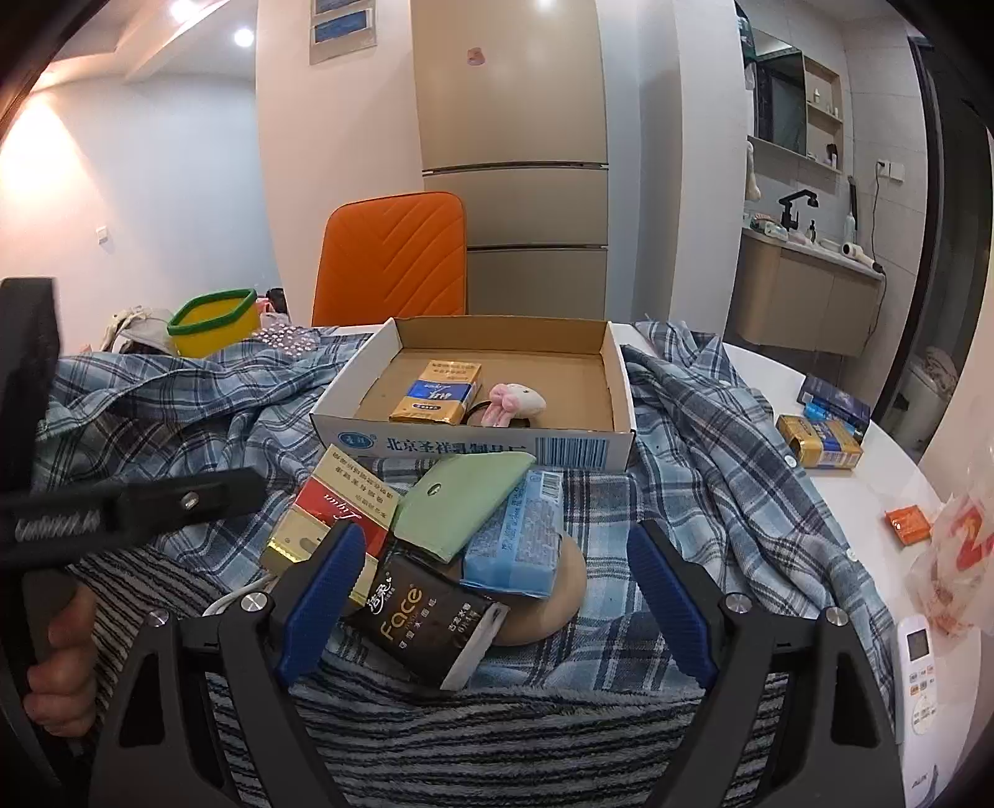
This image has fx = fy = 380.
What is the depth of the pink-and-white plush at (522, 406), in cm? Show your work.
Actual size ≈ 4.3 cm
Endpoints: (490, 404), (545, 408)
Size in the image = √((545 - 490)² + (408 - 404)²) = 55 px
Distance from the camera = focal length × actual size / size in the image = 380 × 4.3 / 55 = 29.7 cm
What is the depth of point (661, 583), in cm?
8.6
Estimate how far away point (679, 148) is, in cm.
84.3
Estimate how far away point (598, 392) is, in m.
0.340
